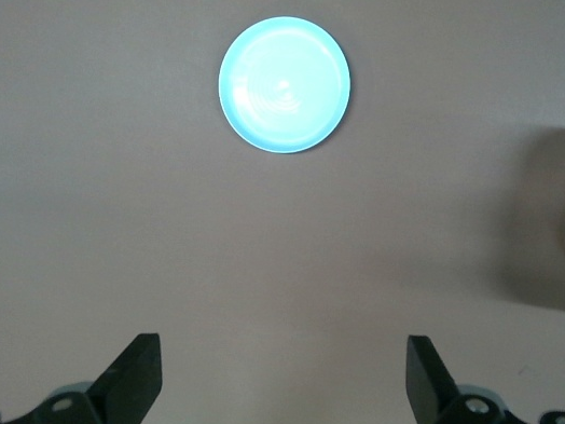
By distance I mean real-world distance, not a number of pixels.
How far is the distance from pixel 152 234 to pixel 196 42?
0.30 metres

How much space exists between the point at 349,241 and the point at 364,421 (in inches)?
11.46

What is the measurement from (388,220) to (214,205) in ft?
0.86

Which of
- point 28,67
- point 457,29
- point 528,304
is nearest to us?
point 457,29

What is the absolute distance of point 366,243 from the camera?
61.3cm

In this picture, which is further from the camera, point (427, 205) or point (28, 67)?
point (28, 67)

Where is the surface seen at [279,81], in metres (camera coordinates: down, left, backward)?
(-0.186, 0.003, -0.590)

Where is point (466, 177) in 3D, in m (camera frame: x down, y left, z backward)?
(-0.049, -0.261, -0.575)

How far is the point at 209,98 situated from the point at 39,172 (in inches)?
11.83

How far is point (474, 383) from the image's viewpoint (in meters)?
0.62

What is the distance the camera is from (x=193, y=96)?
0.62 metres

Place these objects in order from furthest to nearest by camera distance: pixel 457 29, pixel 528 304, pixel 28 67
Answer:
pixel 28 67 → pixel 528 304 → pixel 457 29

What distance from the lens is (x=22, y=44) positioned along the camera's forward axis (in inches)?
25.56

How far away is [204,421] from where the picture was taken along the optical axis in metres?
0.70

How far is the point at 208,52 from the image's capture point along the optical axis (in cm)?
60.6

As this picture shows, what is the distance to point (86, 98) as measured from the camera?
646mm

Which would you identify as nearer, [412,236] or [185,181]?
[412,236]

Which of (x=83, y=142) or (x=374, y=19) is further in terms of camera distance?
(x=83, y=142)

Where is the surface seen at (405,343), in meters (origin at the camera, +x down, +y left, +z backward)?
(0.199, -0.188, -0.627)

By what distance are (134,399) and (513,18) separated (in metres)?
0.62

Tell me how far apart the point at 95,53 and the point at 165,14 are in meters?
0.12

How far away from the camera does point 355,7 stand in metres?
0.56

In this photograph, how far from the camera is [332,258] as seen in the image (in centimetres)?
62.4
